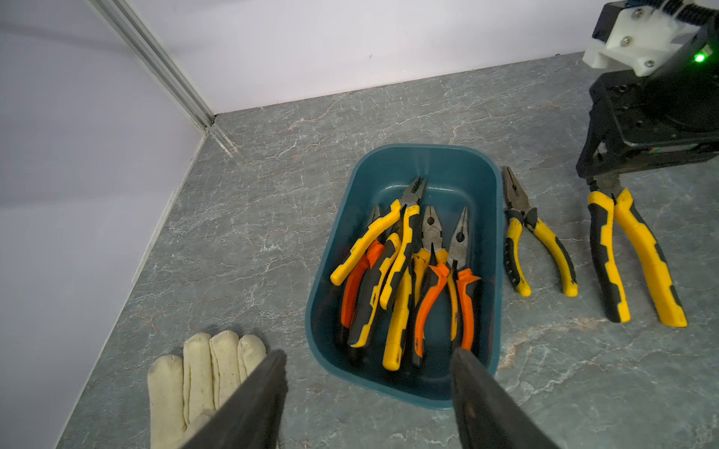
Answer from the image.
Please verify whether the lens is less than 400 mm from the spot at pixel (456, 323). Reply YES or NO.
YES

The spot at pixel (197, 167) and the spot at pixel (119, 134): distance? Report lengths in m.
It comes to 0.119 m.

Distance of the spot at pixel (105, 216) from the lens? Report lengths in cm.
The depth is 39.6 cm.

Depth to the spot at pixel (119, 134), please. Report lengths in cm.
42.7 cm from the camera.

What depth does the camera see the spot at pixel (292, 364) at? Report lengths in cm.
It's 27.9 cm away.

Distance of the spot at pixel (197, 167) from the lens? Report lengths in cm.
The spot at pixel (197, 167) sits about 49.1 cm away.

